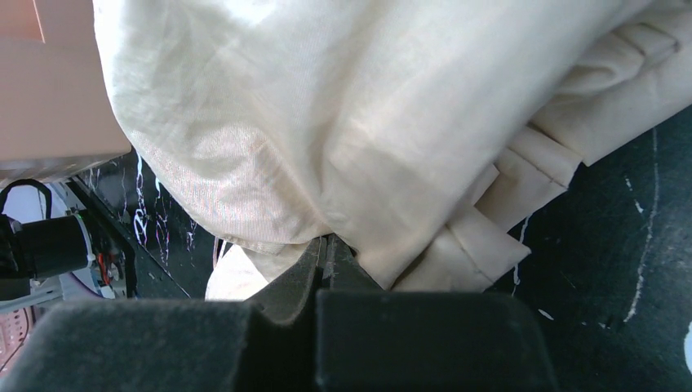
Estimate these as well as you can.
1. distance from camera to the spot at (x=632, y=359) (centimeters)? Format: JSON
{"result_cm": 9}
2. how far away is the umbrella at (x=326, y=122) from the camera in this shot
In centimeters, please. Format: JSON
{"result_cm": 11}
3. Give me the range from the camera to the spot at (x=669, y=229). In centimeters, please. Format: JSON
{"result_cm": 8}
4. The spot at (x=516, y=363) or the spot at (x=505, y=216), farther from camera? Format: JSON
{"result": "spot at (x=505, y=216)"}
5. Depth estimate for the spot at (x=590, y=267), please. In centimeters, please. Format: JSON
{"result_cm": 9}
6. What is the Euclidean distance between the umbrella at (x=326, y=122) and the spot at (x=669, y=229) (centimeters)? Format: JSON
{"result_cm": 9}
